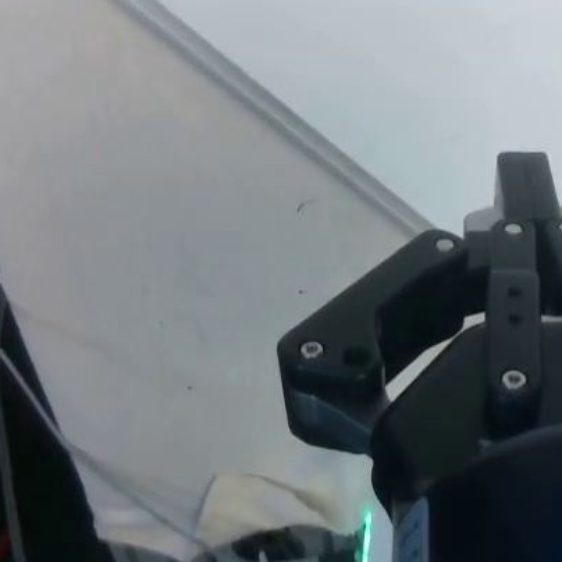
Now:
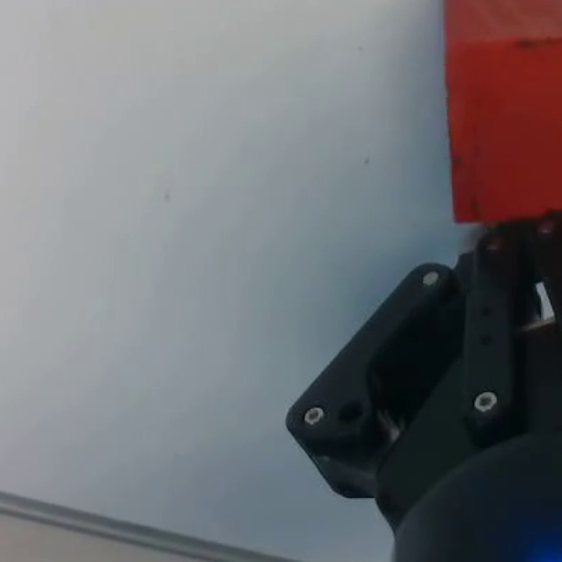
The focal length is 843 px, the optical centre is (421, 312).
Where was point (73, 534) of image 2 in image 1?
[210, 97]
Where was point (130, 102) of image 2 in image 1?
out of view
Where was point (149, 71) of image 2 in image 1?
out of view
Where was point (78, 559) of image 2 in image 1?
[199, 126]
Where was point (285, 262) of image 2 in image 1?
out of view
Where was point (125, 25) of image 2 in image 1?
out of view
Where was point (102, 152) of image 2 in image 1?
out of view
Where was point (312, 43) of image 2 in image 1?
out of view
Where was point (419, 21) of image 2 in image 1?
out of view
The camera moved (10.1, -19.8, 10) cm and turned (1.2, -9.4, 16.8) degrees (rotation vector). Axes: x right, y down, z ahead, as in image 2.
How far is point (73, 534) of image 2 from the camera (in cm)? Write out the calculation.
Same point in image 1: (210, 97)
Lens distortion: small
With the camera's turn undone = (210, 97) rotated by (-1.2, 9.4, -16.8) degrees = (303, 170)
Disparity in y = 170 − 534 = -364 px
Pixels from centre = 170 − 312 = -142 px
Depth = (focal length × move down − pixels from centre × move ahead) / disparity = (843 × (-19.8) − (-142) × 10) / (-364) = (-16691.4 − (-1420)) / (-364) = -15271.4 / (-364) = 42.0 cm
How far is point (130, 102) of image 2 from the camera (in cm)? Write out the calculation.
Same point in image 1: out of view, so can't triangulate
Depth by eye ≈ 26.4 cm
